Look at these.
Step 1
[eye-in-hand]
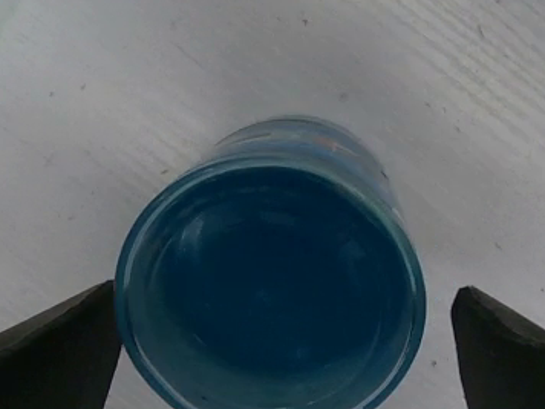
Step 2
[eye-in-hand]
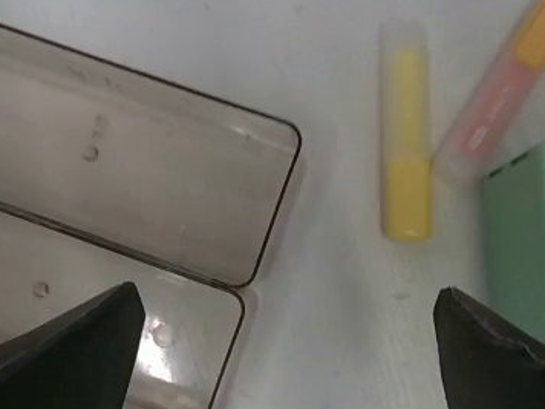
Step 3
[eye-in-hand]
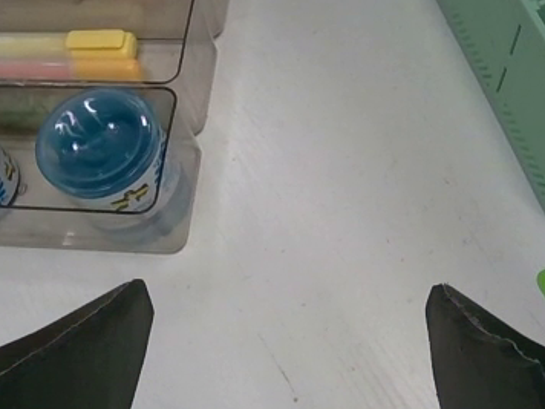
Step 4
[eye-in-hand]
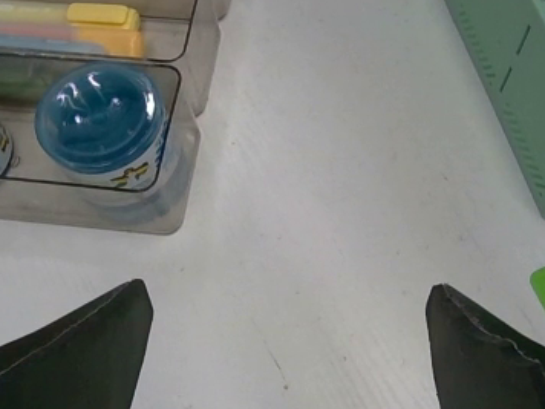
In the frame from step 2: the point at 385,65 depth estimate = 33.0 centimeters
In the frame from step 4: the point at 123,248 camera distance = 35.8 centimeters
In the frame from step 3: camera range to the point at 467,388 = 11.1 centimeters
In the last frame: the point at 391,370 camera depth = 31.5 centimeters
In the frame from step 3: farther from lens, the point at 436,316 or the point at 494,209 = the point at 494,209
